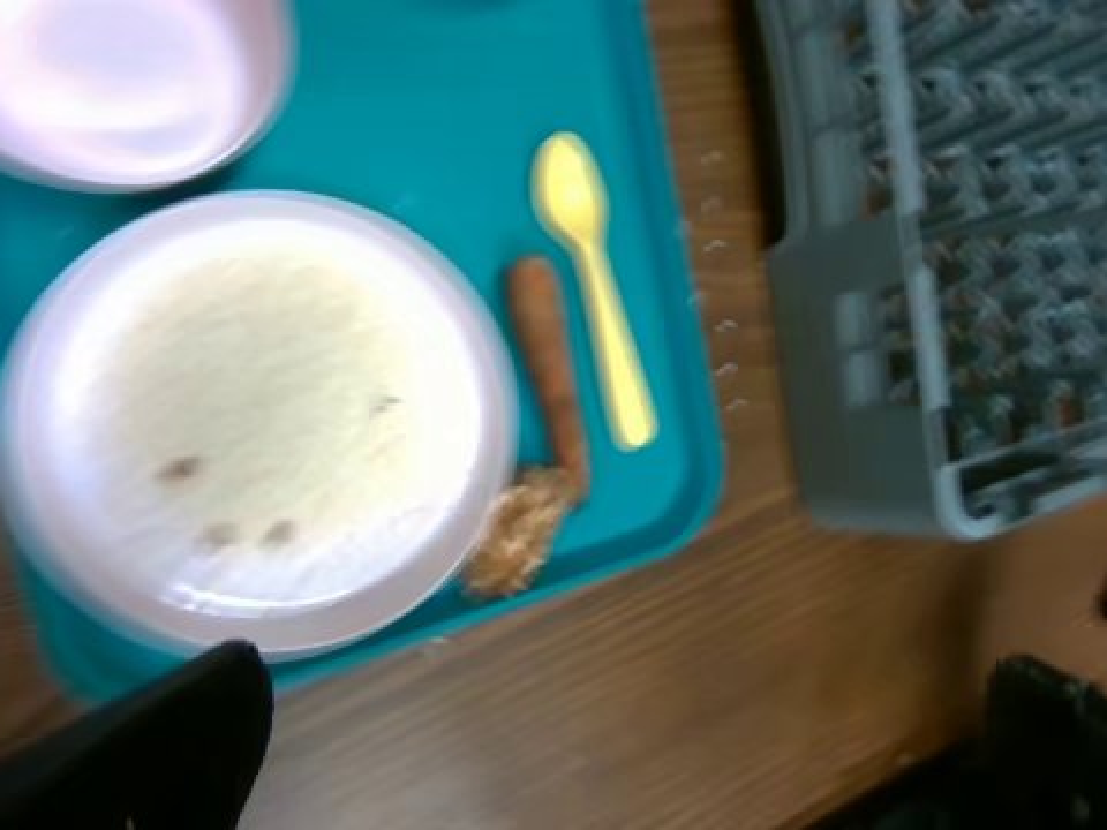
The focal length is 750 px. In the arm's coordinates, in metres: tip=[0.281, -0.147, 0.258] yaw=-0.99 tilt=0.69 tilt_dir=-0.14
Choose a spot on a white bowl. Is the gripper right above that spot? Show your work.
White bowl: at (250, 441)
Going straight down, the gripper lands at: (337, 515)
Offset right in the picture ≈ -0.034 m
Offset up in the picture ≈ 0.032 m
Picture right, in the arm's axes = (cos(yaw), sin(yaw)) = (cos(-0.99), sin(-0.99)) = (0.549, -0.836)
Picture up, in the arm's axes = (-sin(yaw), cos(yaw)) = (0.836, 0.549)
Move = offset right * picture right + offset up * picture up = -0.034 * (0.549, -0.836) + 0.032 * (0.836, 0.549) = (0.008, 0.046) m
Target = tip + move = (0.281, -0.147) + (0.008, 0.046) = (0.289, -0.101) m
Distance to move = sqrt(0.008^2 + 0.046^2) = 0.047 m
Lined up (within 0.02 m)? 0.047 >= 0.02, so no
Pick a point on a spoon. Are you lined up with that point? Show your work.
Spoon: at (568, 176)
Going straight down, the gripper lands at: (337, 515)
Offset right in the picture ≈ 0.102 m
Offset up in the picture ≈ 0.164 m
Picture right, in the arm's axes = (cos(yaw), sin(yaw)) = (cos(-0.99), sin(-0.99)) = (0.549, -0.836)
Picture up, in the arm's axes = (-sin(yaw), cos(yaw)) = (0.836, 0.549)
Move = offset right * picture right + offset up * picture up = 0.102 * (0.549, -0.836) + 0.164 * (0.836, 0.549) = (0.193, 0.005) m
Target = tip + move = (0.281, -0.147) + (0.193, 0.005) = (0.474, -0.142) m
Distance to move = sqrt(0.193^2 + 0.005^2) = 0.193 m
Lined up (within 0.02 m)? 0.193 >= 0.02, so no
